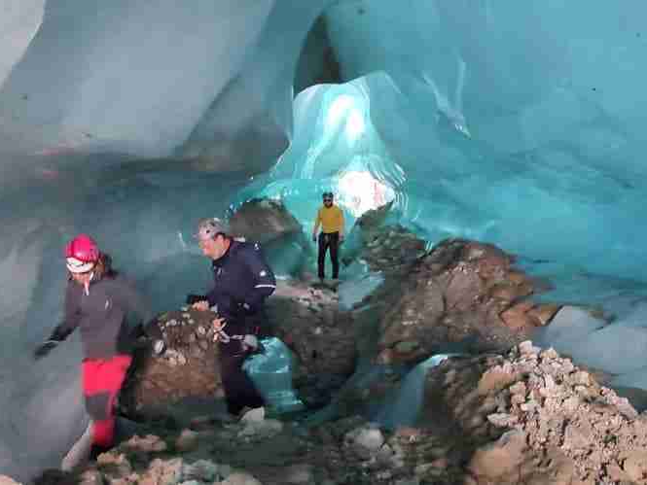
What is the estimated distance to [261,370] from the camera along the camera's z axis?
4082mm

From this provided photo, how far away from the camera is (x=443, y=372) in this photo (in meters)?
3.01

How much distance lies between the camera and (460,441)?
2.53 meters

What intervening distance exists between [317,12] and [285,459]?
153 inches

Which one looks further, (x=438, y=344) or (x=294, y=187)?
(x=294, y=187)

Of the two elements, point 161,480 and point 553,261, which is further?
point 553,261

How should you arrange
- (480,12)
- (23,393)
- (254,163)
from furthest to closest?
(254,163)
(480,12)
(23,393)

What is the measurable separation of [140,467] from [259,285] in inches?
51.7

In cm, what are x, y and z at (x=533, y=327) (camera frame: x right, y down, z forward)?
(133, 54, 424)

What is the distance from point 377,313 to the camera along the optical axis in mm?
5737

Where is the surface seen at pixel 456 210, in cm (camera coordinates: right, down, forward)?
(182, -44, 911)

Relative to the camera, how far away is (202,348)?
463 centimetres

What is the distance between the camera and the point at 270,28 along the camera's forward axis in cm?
491

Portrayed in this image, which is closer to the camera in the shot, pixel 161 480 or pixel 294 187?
pixel 161 480

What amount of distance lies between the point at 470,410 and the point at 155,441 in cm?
132

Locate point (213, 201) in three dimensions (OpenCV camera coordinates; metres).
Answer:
(-1.16, -0.43, 6.89)

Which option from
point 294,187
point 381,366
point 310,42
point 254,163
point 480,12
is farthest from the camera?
point 294,187

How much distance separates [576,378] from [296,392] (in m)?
2.09

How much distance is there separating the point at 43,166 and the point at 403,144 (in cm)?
756

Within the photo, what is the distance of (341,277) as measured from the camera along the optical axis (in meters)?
7.97

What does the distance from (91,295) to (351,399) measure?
157 centimetres

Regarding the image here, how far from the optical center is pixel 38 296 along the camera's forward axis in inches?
137

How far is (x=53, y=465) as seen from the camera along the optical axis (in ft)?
10.1
